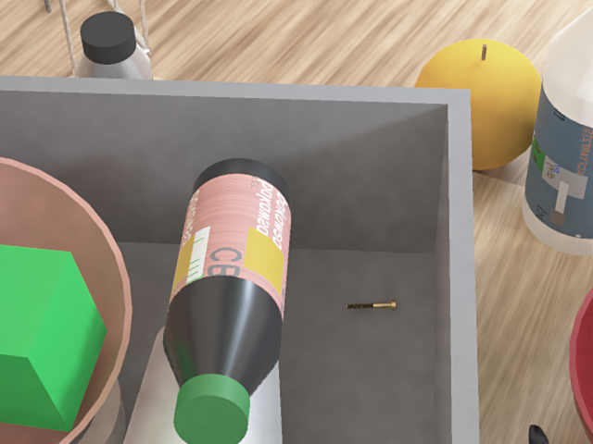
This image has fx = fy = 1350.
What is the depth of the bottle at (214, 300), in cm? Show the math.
Real size: about 4.9 cm
Edge pixels: (170, 296), (283, 307)
Size in the image = sqrt((283 - 170)^2 + (307 - 296)^2) = 114 px
Depth = focal length * real size / size in the image = 1350 * 4.9 / 114 = 58.0 cm
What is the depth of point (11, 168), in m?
0.639
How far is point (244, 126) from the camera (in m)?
0.687
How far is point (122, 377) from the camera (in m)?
0.704
